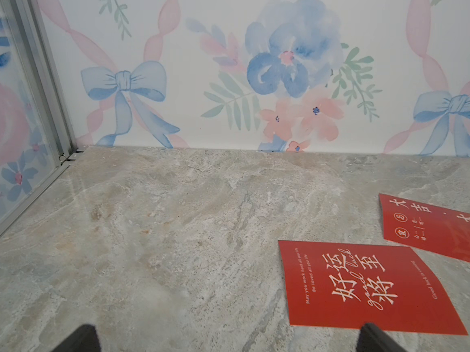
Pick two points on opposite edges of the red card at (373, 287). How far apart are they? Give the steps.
True size ≈ 14.1 cm
Opposite edges: (285, 282), (444, 291)
Size in the image = √((444 - 285)² + (291 - 282)²) = 159 px
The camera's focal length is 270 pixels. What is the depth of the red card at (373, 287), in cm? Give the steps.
Distance from the camera = focal length × true size / size in the image = 270 × 14.1 / 159 = 23.9 cm
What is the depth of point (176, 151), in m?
0.458
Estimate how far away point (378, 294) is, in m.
0.239
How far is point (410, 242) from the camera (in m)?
0.296
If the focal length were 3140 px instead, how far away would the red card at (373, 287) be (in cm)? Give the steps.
Distance from the camera = focal length × true size / size in the image = 3140 × 14.1 / 159 = 278.5 cm
